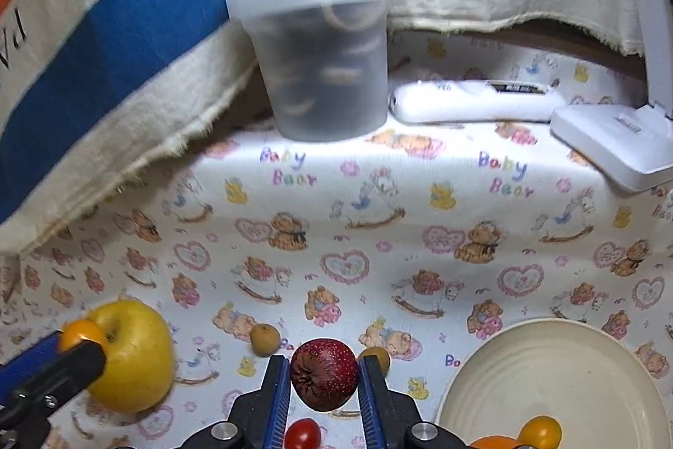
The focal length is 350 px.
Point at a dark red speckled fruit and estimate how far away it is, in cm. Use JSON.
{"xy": [324, 374], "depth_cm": 11.7}
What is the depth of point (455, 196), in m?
0.192
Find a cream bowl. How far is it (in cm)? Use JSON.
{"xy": [604, 375], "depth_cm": 19.7}
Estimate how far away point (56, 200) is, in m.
0.205
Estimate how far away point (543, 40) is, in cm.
19.2
